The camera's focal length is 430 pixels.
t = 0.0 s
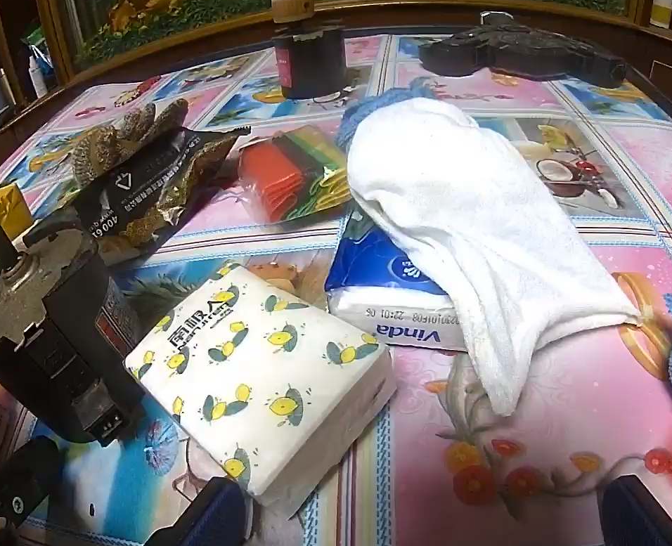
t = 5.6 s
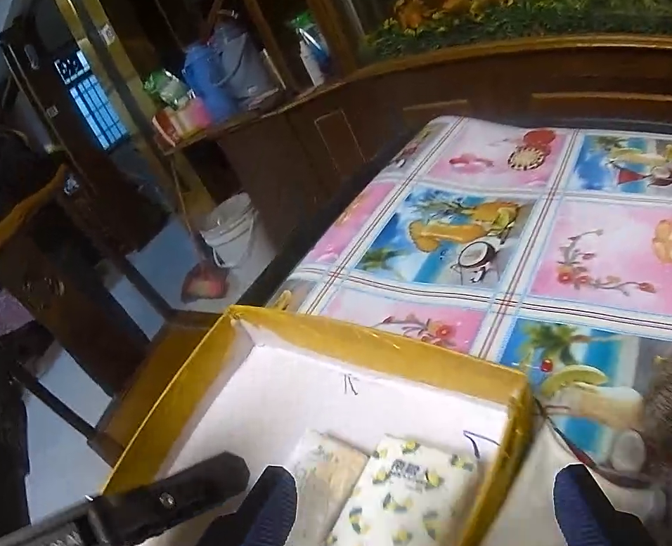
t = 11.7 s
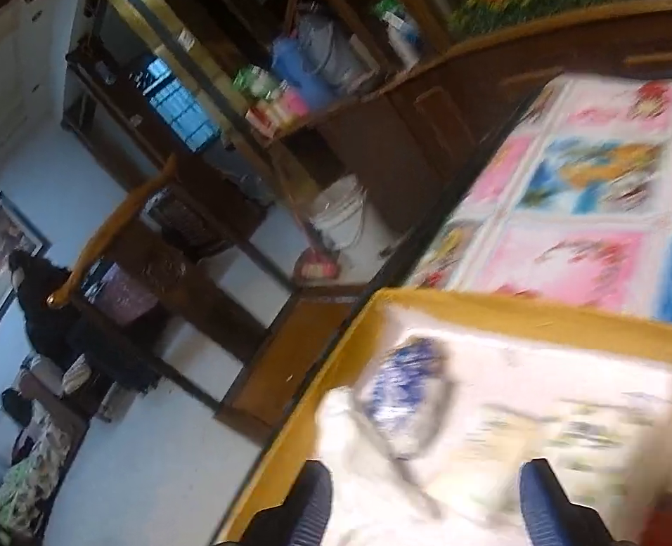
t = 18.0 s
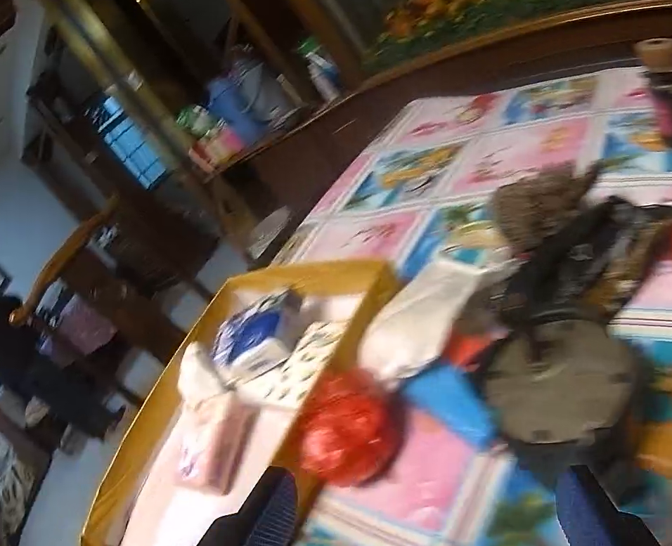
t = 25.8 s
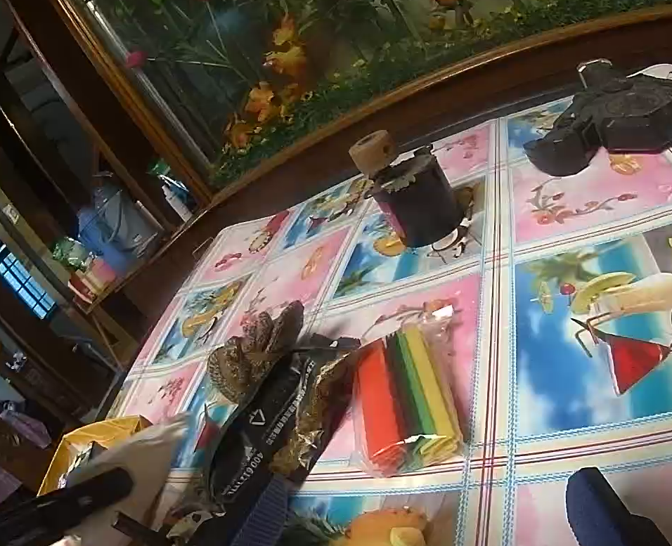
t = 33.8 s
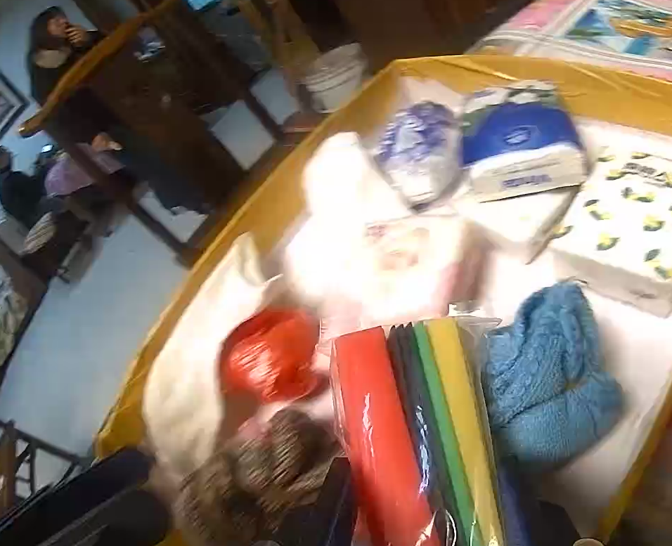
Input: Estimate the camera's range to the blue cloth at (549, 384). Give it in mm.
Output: Roughly 126 millimetres.
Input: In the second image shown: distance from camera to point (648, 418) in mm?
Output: Roughly 151 millimetres.
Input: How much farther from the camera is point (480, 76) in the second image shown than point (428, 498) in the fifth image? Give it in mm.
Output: 917 millimetres.
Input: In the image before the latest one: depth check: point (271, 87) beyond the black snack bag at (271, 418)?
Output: Yes.
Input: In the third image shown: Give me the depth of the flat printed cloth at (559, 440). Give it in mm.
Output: Roughly 176 millimetres.
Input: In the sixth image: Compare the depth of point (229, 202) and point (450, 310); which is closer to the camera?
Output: Point (450, 310).
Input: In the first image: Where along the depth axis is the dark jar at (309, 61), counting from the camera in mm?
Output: Roughly 325 millimetres.
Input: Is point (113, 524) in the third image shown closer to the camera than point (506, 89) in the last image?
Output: No.
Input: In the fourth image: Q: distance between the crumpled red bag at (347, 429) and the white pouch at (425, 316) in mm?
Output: Roughly 74 millimetres.
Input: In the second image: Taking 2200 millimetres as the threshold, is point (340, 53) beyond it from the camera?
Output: No.
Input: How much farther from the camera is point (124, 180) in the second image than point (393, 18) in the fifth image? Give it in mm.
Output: 2338 millimetres.
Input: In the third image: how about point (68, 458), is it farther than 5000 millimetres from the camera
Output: No.
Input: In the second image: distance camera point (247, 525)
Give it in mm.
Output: Roughly 87 millimetres.
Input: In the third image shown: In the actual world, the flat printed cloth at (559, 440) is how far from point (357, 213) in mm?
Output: Roughly 1805 millimetres.
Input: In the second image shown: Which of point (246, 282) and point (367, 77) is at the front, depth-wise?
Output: Point (367, 77).
